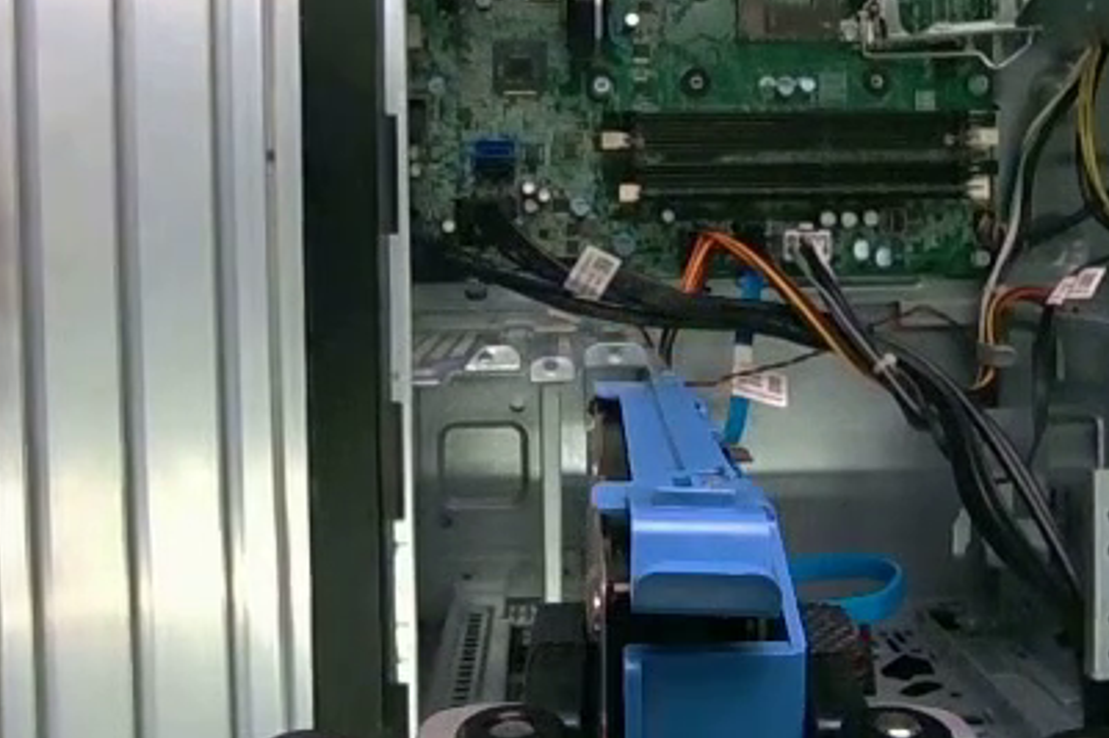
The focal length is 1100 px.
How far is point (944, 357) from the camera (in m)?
0.464
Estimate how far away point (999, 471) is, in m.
0.380
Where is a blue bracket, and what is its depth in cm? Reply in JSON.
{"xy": [714, 706], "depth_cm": 12.7}
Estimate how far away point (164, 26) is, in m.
0.454
